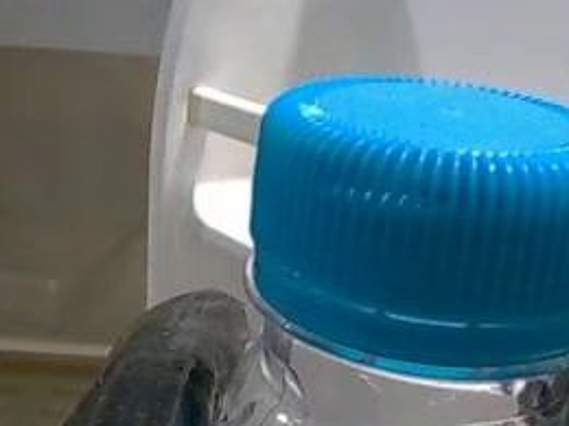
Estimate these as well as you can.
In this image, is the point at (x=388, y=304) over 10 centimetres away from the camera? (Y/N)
N.
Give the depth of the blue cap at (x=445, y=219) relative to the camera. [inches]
2.5 inches.
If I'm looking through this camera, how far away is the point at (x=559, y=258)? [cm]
6.4 centimetres.
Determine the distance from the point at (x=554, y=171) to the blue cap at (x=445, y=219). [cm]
0.9 centimetres.
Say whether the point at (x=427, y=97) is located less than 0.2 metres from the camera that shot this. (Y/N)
Y.
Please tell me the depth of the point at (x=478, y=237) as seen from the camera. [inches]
2.5 inches.
